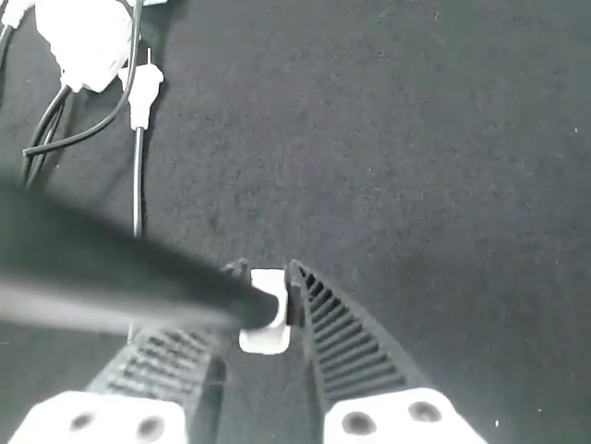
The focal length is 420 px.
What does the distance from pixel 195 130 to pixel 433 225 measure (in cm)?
14.0

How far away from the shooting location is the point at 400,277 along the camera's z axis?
20.0 centimetres

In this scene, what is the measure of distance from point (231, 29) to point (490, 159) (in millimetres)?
170

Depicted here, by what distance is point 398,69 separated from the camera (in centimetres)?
23.7

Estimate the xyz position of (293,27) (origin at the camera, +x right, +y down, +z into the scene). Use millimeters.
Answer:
(2, -114, 255)

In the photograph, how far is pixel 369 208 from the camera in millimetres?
213

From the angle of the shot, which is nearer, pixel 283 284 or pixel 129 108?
pixel 283 284

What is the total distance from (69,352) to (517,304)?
21.4 cm

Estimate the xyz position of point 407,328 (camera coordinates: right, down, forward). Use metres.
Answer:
(0.053, 0.052, 0.192)

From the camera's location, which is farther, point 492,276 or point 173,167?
point 173,167

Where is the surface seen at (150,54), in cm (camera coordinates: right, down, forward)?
(-8.7, -10.0, 26.2)

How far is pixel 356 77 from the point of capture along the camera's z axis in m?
0.238

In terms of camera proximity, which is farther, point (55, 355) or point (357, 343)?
point (55, 355)

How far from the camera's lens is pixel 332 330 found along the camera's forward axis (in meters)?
0.097

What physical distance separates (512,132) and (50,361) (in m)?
0.259

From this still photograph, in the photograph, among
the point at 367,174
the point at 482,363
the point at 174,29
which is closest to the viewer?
the point at 482,363

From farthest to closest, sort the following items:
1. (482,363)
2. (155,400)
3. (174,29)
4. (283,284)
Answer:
1. (174,29)
2. (482,363)
3. (283,284)
4. (155,400)

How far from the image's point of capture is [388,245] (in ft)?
0.673

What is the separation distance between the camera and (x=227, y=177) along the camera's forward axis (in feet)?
0.748

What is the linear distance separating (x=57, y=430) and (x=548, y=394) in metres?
0.187

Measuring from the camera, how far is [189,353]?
0.296ft

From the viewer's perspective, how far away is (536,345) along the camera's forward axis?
0.184 m

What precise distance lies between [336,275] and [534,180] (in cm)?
10.8
